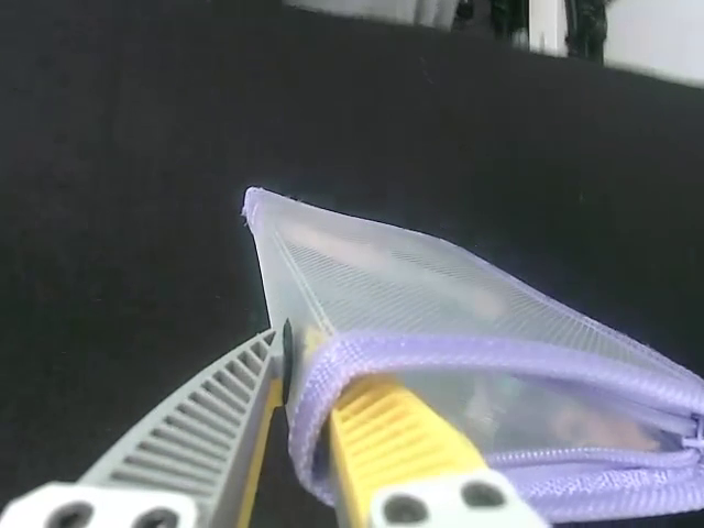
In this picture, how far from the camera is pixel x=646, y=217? 35.8 centimetres
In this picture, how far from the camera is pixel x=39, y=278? 29.5 centimetres
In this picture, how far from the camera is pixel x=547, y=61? 37.2 centimetres
